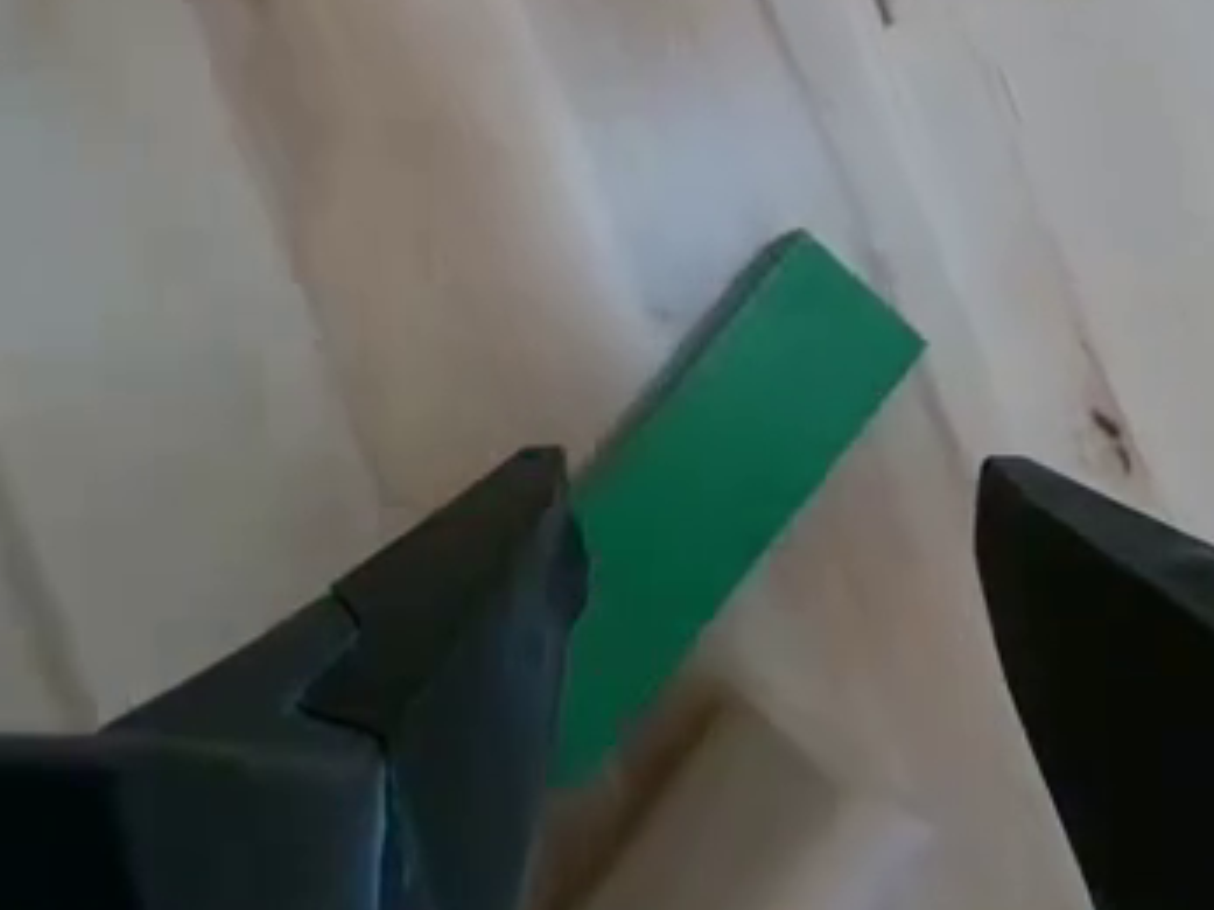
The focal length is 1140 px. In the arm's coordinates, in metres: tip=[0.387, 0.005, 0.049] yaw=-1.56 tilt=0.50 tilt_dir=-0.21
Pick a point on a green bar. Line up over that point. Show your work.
Green bar: at (722, 484)
Going straight down, the gripper lands at: (731, 482)
Gap right in the image ≈ -0.002 m
Gap up in the image ≈ 0.000 m
Image right, in the arm's axes = (cos(yaw), sin(yaw)) = (cos(-1.56), sin(-1.56)) = (0.011, -1.000)
Image up, in the arm's axes = (-sin(yaw), cos(yaw)) = (1.000, 0.011)
Move = gap right × image right + gap up × image up = -0.002 × (0.011, -1.000) + 0.000 × (1.000, 0.011) = (0.000, 0.002) m
New position = tip + move = (0.387, 0.005) + (0.000, 0.002) = (0.387, 0.007) m
Distance to move = √(0.000² + 0.002²) = 0.002 m
Already lined up (within 0.02 m)? 0.002 < 0.02, so yes
